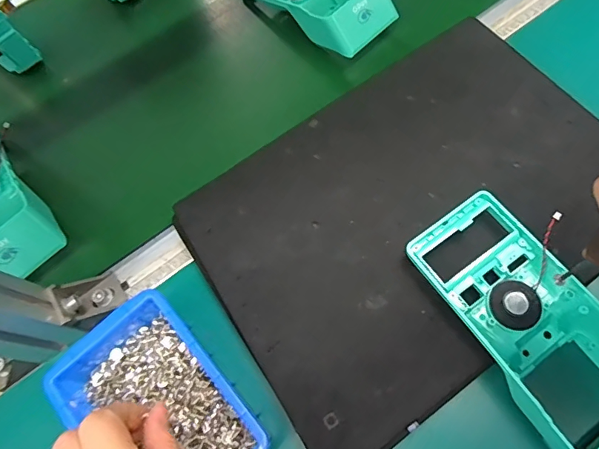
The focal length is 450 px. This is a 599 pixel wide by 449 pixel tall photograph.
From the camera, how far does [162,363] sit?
0.354m

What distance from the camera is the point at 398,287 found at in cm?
34.2

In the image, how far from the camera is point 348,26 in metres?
0.431

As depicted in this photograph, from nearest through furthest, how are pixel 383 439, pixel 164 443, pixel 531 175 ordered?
pixel 164 443 < pixel 383 439 < pixel 531 175

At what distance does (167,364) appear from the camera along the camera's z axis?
0.353 meters

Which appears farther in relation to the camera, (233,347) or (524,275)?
(233,347)

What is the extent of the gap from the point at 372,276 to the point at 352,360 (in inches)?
2.47

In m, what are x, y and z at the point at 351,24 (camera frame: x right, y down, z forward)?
(0.052, -0.199, 0.431)

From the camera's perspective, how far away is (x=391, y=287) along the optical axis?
34.2 cm

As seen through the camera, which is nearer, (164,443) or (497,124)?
(164,443)

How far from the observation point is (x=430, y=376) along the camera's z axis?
1.057 ft

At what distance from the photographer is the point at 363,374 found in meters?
0.325

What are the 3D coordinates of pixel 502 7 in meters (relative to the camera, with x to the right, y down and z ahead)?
(0.226, -0.240, 0.471)

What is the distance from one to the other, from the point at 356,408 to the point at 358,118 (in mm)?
238

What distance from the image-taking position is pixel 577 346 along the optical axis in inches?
13.23

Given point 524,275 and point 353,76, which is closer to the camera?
point 524,275

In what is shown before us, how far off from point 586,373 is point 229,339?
28.0cm

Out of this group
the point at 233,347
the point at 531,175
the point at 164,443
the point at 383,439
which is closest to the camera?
the point at 164,443

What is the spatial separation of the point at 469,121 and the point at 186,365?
0.308 meters

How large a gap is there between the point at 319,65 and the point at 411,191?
0.657 feet

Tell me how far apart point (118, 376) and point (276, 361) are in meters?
0.123

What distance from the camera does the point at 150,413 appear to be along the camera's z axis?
295 mm

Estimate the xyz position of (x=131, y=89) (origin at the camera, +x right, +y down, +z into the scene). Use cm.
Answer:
(-19.9, -16.2, 53.5)
